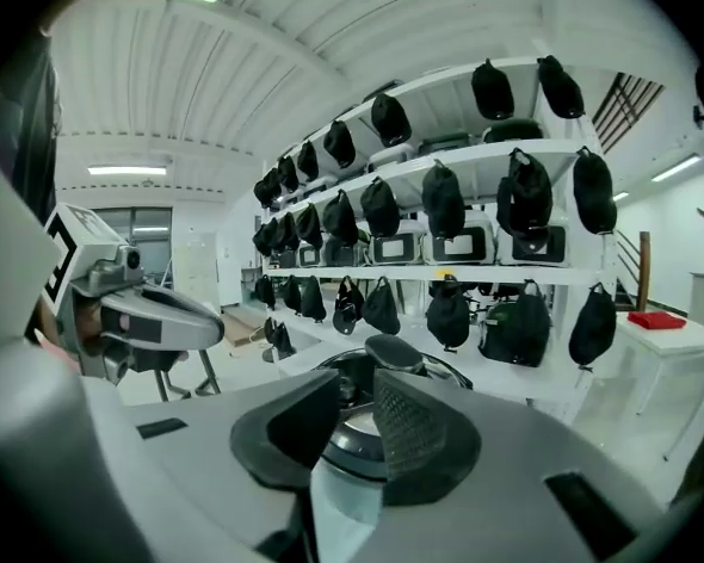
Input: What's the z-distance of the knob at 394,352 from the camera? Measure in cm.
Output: 21.9
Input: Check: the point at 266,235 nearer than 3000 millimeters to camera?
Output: Yes
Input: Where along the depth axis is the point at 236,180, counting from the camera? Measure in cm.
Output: 295.1
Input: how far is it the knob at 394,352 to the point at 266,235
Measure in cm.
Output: 128.4
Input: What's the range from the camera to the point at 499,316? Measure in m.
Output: 0.630
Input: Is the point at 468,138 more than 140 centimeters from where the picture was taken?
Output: No
